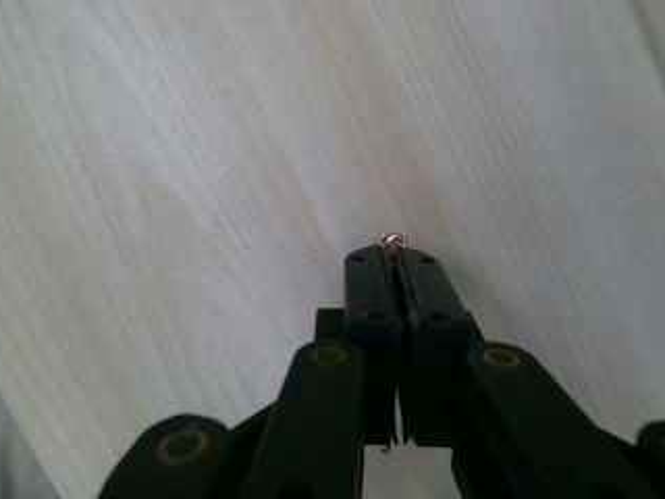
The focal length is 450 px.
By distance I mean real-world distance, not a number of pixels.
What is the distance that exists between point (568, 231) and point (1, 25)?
0.505 feet

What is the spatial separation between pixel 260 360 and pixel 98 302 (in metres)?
0.048

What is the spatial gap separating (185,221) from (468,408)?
0.086 metres

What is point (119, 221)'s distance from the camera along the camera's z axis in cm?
12.2

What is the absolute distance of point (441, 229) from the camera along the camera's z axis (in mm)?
114

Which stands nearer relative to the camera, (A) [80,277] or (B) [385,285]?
(B) [385,285]

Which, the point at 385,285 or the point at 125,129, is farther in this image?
the point at 125,129

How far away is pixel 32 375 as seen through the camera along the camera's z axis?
0.130 metres

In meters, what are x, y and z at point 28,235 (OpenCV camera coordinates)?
(-0.083, -0.004, 0.125)

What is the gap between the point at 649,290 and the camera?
11.1 cm

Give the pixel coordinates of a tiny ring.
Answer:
(393, 242)

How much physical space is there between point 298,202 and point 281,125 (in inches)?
0.78

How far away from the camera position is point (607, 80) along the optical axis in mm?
106

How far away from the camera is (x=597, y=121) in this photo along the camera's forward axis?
10.7 cm

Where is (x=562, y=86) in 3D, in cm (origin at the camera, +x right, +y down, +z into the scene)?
(5.5, -3.9, 10.7)

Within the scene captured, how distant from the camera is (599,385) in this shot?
0.378 ft

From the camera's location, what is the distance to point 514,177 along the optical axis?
0.111 metres
